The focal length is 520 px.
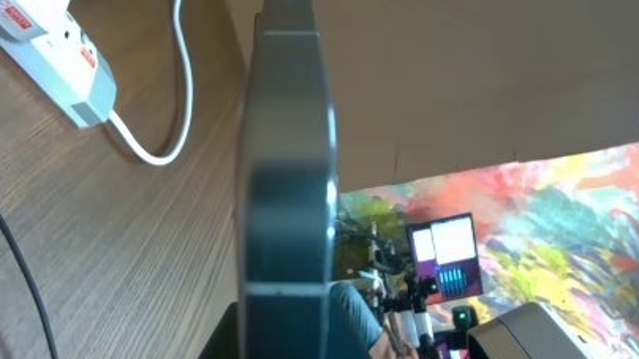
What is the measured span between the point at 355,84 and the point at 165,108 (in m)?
0.42

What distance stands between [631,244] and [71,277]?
2.95 meters

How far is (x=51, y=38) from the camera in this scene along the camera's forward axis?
0.35 m

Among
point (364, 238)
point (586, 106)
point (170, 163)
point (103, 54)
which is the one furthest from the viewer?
point (364, 238)

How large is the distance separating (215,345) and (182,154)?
0.55m

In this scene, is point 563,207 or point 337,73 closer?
point 337,73

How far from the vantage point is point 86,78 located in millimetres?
390

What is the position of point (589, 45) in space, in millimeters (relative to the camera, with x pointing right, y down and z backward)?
(436, -219, -850)

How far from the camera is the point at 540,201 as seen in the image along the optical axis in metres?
2.66

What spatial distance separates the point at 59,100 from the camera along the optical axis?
383 millimetres

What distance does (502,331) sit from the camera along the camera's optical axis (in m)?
0.15

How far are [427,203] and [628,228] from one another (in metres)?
1.00

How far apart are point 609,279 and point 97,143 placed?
2984 mm

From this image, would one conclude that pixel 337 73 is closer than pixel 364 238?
Yes

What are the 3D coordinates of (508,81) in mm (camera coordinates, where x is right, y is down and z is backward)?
(319, -168, -887)

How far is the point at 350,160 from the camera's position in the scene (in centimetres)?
99.1

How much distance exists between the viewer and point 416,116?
3.055 ft

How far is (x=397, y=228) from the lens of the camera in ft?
8.76

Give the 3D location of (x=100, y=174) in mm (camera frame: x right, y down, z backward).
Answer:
(-192, -4, -435)

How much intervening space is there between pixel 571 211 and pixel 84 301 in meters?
2.70

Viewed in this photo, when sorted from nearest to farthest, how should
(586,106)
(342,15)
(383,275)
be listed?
(342,15) → (586,106) → (383,275)

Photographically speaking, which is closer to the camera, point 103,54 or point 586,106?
point 103,54

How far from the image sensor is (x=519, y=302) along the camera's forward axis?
9.512 feet
